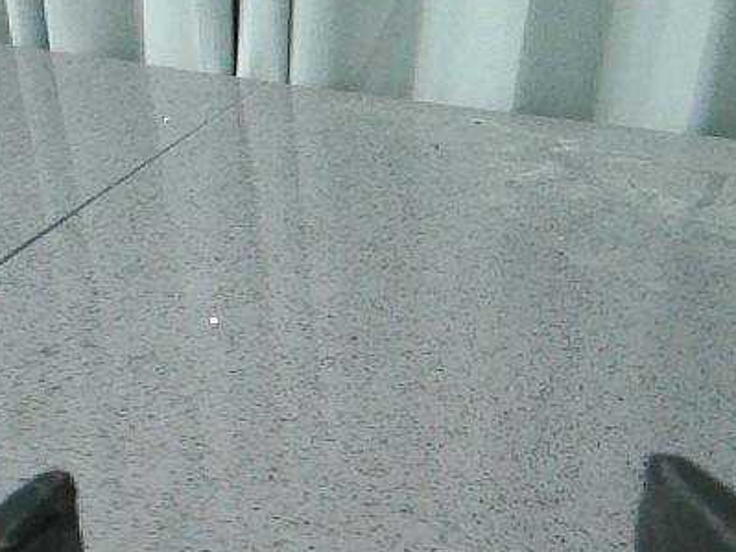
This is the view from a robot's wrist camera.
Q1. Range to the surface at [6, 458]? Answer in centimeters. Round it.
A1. about 42 centimeters

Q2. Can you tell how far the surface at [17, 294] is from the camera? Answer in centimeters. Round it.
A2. about 55 centimeters

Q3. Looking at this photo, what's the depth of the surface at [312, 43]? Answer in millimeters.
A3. about 892 millimeters

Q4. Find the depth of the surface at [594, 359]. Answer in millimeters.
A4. about 510 millimeters

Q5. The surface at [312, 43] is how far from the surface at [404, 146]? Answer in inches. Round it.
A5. about 7 inches

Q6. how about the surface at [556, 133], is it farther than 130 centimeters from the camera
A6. no

